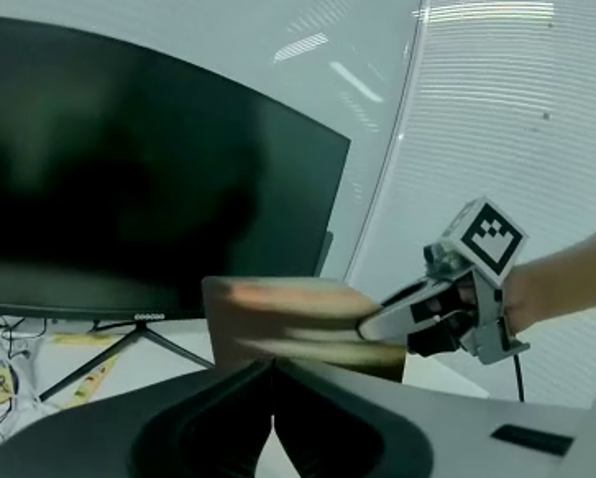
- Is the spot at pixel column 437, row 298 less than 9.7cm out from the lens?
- no
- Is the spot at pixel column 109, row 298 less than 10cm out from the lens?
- no
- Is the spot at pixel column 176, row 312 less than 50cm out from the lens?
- yes
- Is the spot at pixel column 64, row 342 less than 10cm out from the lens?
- no
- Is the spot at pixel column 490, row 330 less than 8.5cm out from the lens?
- no
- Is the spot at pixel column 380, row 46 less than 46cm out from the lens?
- no
